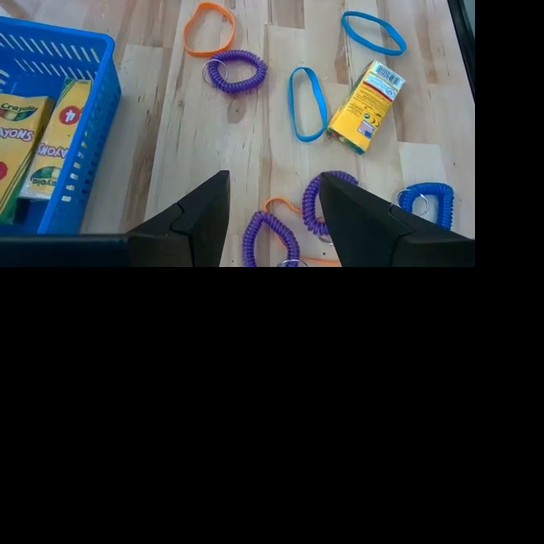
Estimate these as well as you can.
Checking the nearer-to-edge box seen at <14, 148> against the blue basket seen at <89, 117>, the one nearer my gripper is the blue basket.
